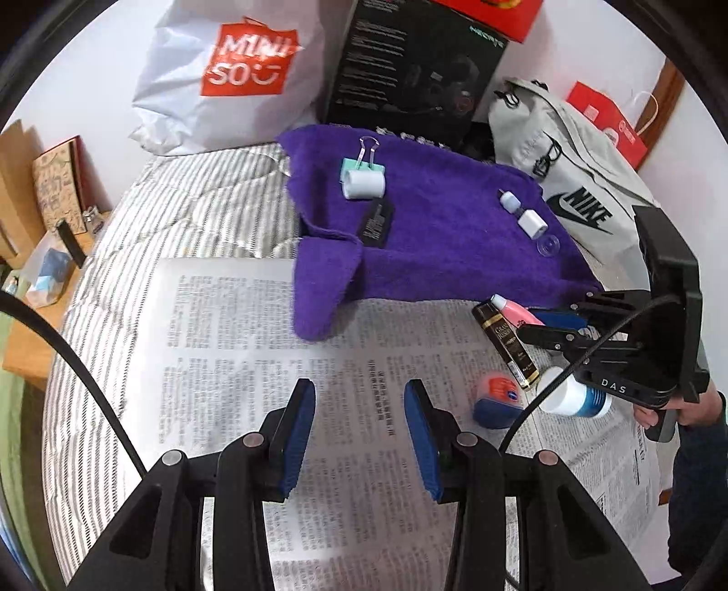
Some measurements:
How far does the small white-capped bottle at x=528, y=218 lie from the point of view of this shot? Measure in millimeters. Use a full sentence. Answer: The camera sees the small white-capped bottle at x=528, y=218 at a depth of 289 mm.
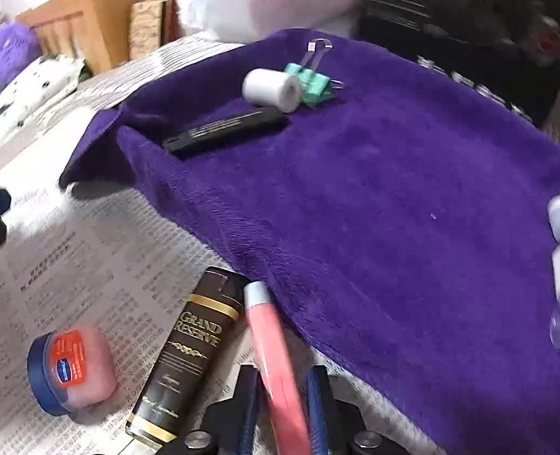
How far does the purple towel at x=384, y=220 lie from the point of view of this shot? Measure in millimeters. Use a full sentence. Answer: The camera sees the purple towel at x=384, y=220 at a depth of 163 mm.
